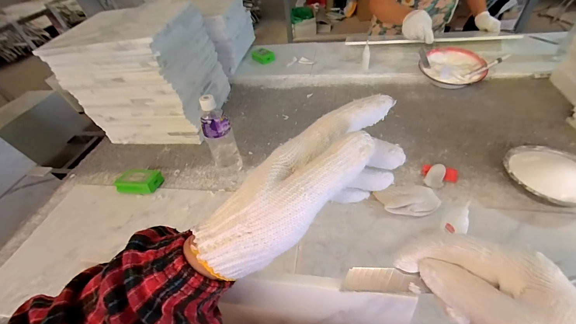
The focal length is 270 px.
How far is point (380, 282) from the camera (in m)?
0.203
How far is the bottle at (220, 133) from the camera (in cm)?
62.7
